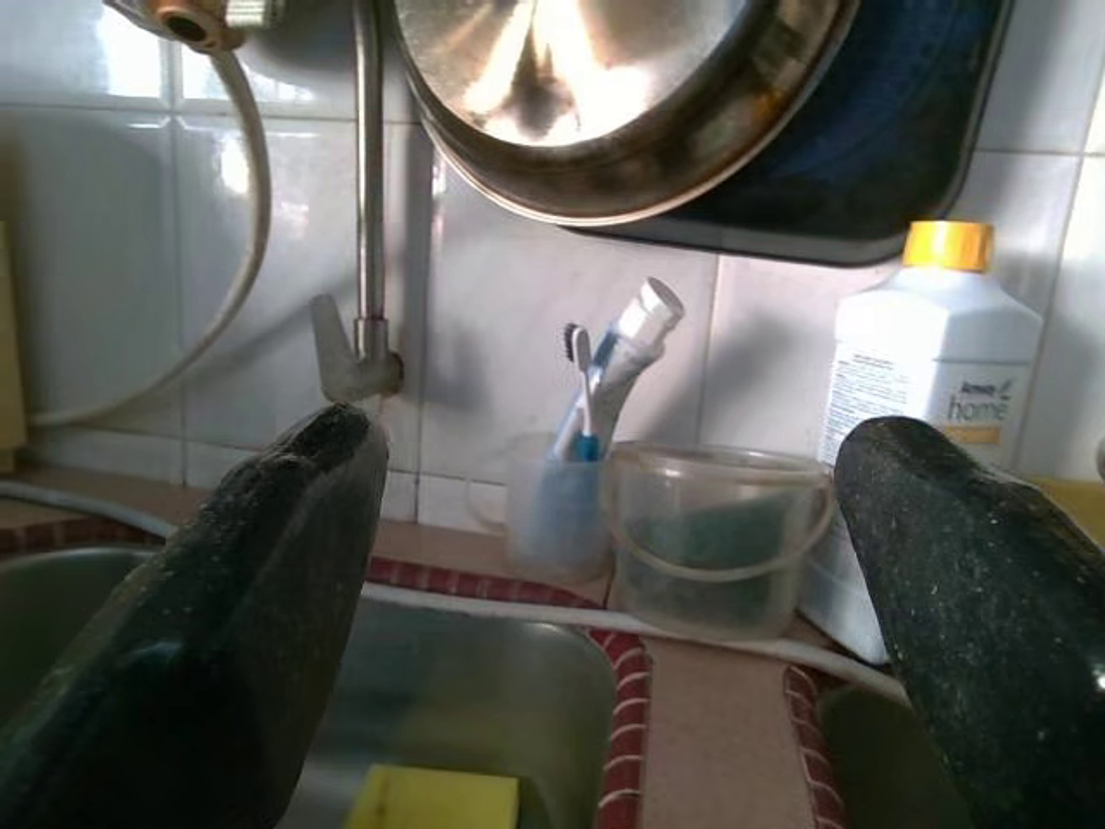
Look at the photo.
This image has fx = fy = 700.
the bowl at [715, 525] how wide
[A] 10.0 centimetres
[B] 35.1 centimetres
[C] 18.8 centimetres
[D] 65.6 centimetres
A
